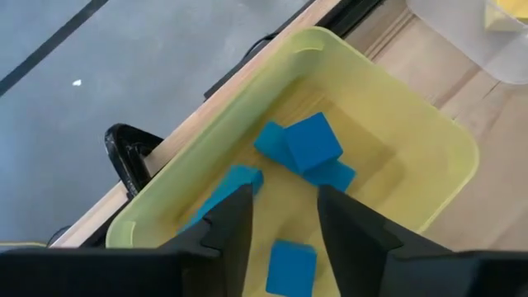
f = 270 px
<question>How far should you strafe to line up with the blue bar block at x=242, y=176 in cm? A rough figure will do.</question>
<answer>3 cm to the left</answer>
<question>How far left or right should I steer the arm to line up with the yellow bin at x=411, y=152 in cm? A rough figure will do.</question>
<answer>10 cm to the right</answer>
<question>How far is it, along the gripper's heading, from the fingertips to the blue bar block at x=242, y=176 in cm? A rough figure will do.</question>
<answer>about 8 cm</answer>
